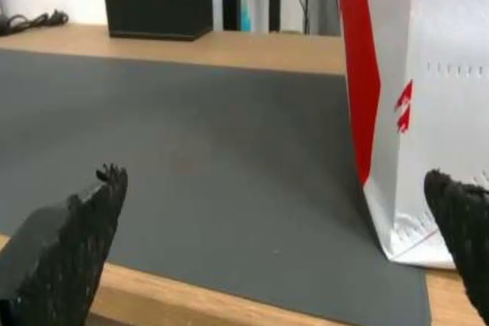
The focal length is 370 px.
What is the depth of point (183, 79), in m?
0.548
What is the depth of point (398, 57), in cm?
20.5
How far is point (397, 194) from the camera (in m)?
0.223
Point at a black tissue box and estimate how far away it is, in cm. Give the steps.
Pixel: (168, 7)
Edge pixels: (106, 7), (212, 6)
Span in the image = √((212 − 106)² + (7 − 6)²) = 106 px
Physical span ≈ 22.9 cm
Depth = focal length × physical span / span in the image = 370 × 22.9 / 106 = 79.9 cm
